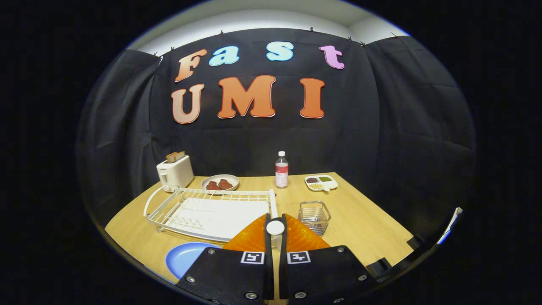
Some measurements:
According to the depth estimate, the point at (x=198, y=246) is 0.227 m from the camera.
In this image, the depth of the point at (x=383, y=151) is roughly 0.735 m.
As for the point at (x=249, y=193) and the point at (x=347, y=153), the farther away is the point at (x=347, y=153).
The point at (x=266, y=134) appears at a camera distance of 0.797 m.
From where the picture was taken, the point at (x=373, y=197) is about 0.824 m away.
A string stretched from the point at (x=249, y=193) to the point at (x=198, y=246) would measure 0.281 m.
